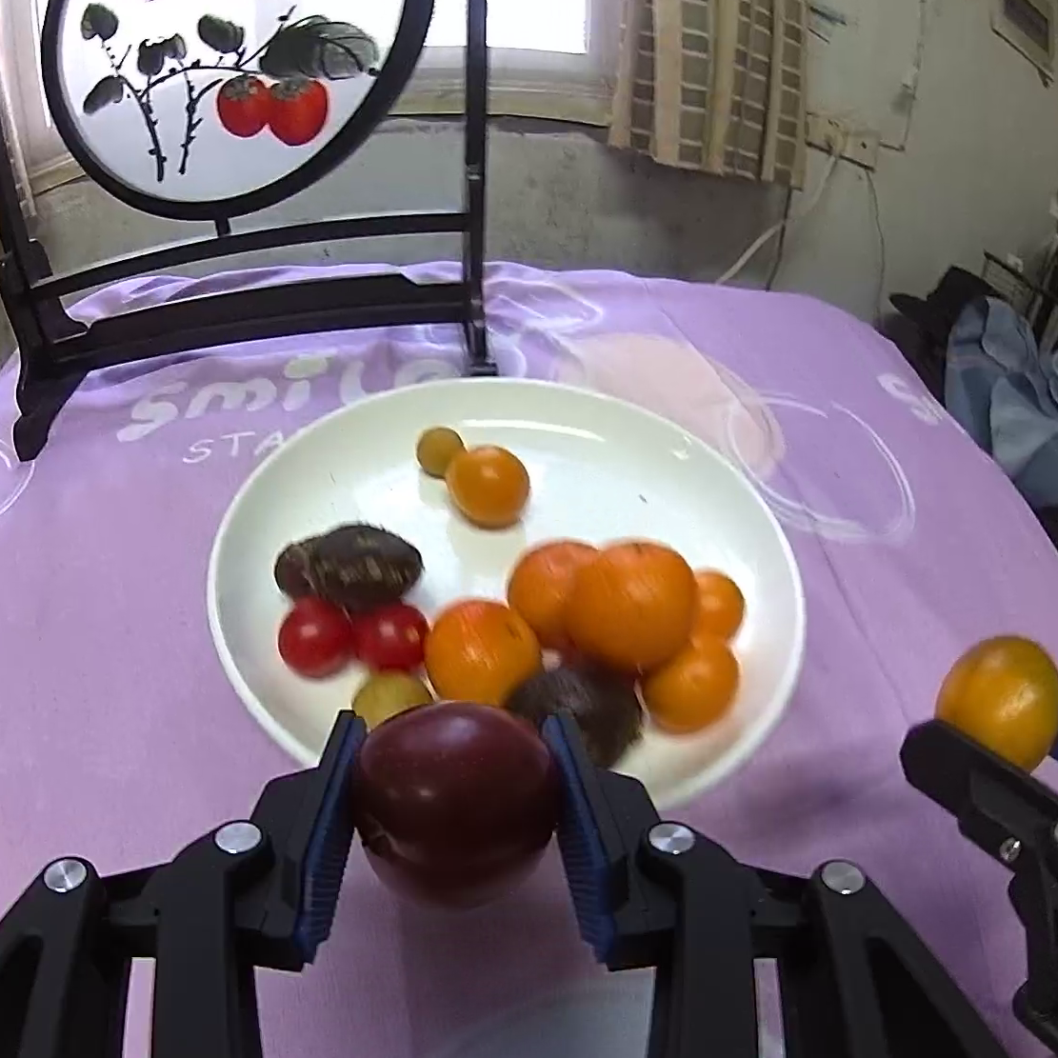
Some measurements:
[request] Judging by the image, how wide do you think the small orange fruit @ (489, 479) is? Answer in a sentence.
[reply] From the image, the width of the small orange fruit @ (489, 479) is estimated at 3.7 cm.
[request] Is the small orange fruit @ (489, 479) nearer the camera than the white plate, or is it the reverse? Answer in a sentence.
[reply] The nearer to the camera, of the small orange fruit @ (489, 479) and the white plate, is the small orange fruit.
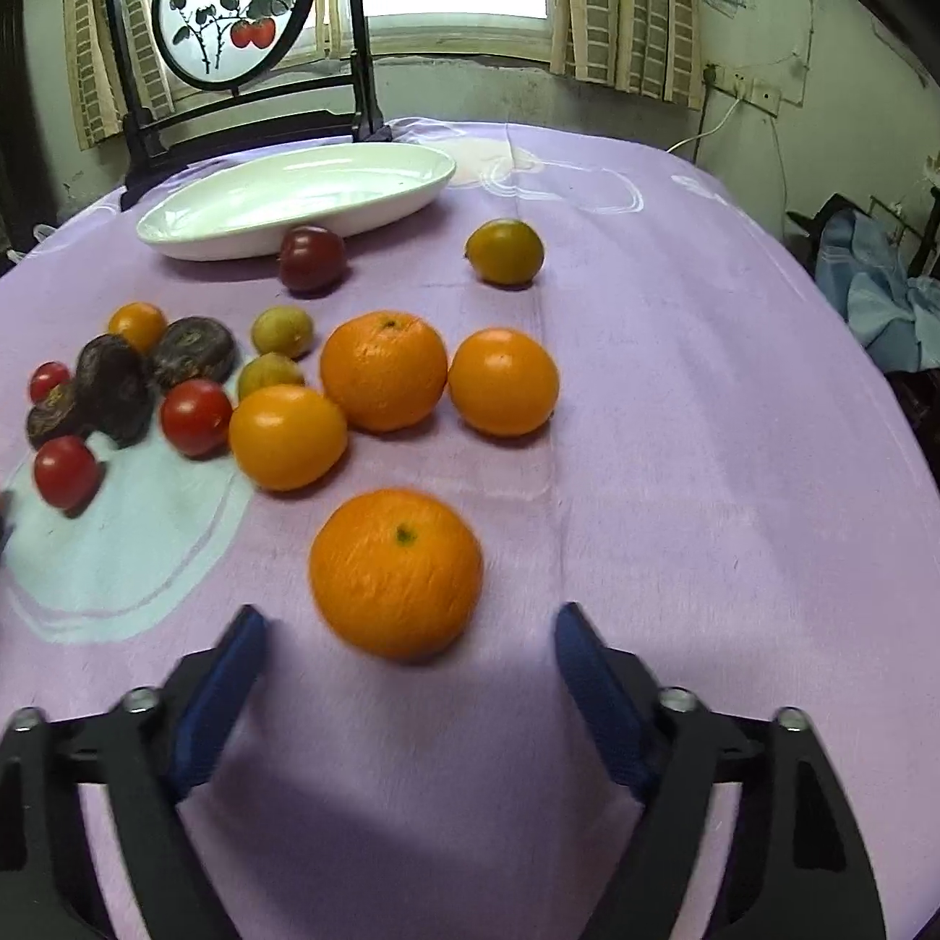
[request] Is the small orange fruit @ (395, 562) nearer the camera than the white plate, or is it the reverse? Answer in a sentence.
[reply] The nearer to the camera, of the small orange fruit @ (395, 562) and the white plate, is the small orange fruit.
